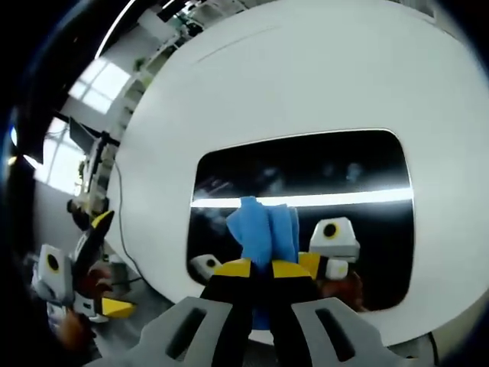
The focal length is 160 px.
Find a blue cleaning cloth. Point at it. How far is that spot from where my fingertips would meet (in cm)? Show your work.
Where the fingertips would meet: pixel (266, 252), depth: about 12.8 cm
Blue cleaning cloth: pixel (265, 231), depth: about 10.9 cm
Forward = object depth - fingertip depth = 10.9 - 12.8 = -1.9 cm
Right of the fingertips: about -0.3 cm
Down from the fingertips: about -2.5 cm
Total distance = sqrt(forward^2 + right^2 + down^2) = sqrt((-1.9)^2 + (-0.3)^2 + (-2.5)^2) = 3.2 cm
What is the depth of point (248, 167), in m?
0.165
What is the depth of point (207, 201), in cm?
17.9
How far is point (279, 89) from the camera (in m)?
0.183
